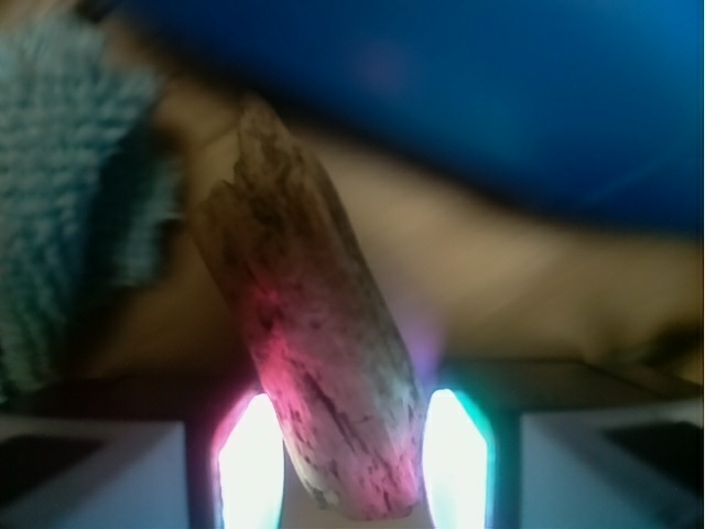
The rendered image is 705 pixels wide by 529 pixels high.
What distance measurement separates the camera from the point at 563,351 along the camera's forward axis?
0.217ft

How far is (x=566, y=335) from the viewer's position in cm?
6.6

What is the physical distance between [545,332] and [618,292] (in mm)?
16

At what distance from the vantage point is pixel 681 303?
6.6 centimetres

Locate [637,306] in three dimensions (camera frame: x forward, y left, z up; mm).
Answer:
(66, -58, -7)

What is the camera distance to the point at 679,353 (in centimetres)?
6.8

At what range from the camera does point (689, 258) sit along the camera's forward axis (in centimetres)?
6.5

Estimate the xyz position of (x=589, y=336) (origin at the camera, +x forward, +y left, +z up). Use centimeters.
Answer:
(6.6, -4.8, -1.3)

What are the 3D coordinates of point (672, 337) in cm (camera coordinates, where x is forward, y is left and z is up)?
(6.7, -6.8, -1.4)

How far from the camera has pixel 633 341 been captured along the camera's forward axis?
6.7 centimetres

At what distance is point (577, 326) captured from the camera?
6.5 cm

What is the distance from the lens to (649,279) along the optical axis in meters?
0.065

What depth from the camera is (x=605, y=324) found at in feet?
0.215
